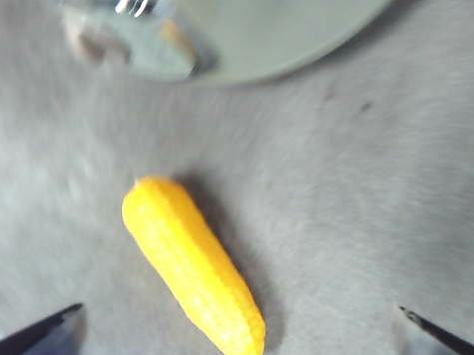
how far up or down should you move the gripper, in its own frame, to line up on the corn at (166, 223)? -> down by 0.9 in
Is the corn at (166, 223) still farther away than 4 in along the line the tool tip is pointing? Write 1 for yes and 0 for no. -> 1
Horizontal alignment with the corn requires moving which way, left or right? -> left
